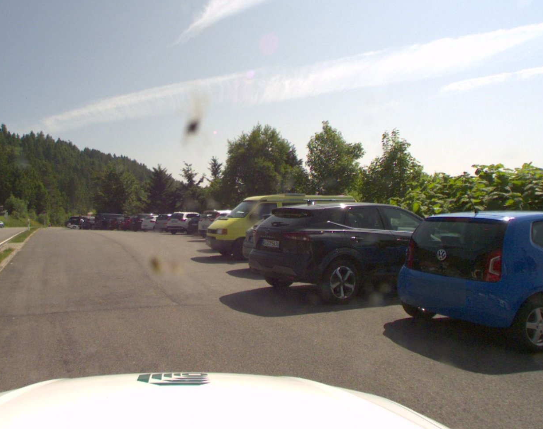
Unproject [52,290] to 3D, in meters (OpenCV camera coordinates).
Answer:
(-4.26, 1.46, 7.66)

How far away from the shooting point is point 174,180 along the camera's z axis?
52.5m

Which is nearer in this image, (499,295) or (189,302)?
(499,295)

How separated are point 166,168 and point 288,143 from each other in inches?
764

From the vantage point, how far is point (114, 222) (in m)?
43.3

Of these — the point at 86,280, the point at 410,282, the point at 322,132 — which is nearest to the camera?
the point at 410,282

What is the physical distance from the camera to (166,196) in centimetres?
5147

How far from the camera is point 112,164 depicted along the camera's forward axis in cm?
5656

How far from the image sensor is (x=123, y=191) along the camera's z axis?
5593 centimetres

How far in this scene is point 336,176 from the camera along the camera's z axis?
110ft

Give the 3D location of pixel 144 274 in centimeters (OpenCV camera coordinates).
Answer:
(-302, 139, 974)

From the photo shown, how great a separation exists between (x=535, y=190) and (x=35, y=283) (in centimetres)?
1016

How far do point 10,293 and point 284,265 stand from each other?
509cm

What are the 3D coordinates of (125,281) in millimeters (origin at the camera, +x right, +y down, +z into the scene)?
(-3108, 1402, 8623)

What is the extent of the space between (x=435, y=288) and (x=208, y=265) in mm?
6891

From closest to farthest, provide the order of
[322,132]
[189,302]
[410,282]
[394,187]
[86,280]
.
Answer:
[410,282], [189,302], [86,280], [394,187], [322,132]

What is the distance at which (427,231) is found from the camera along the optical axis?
20.5 ft

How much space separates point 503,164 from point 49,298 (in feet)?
33.9

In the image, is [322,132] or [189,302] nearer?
[189,302]

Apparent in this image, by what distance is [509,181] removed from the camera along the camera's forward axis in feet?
34.1

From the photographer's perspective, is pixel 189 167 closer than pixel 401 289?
No

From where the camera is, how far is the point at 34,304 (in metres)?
6.42

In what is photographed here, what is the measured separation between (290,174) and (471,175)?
25006 mm
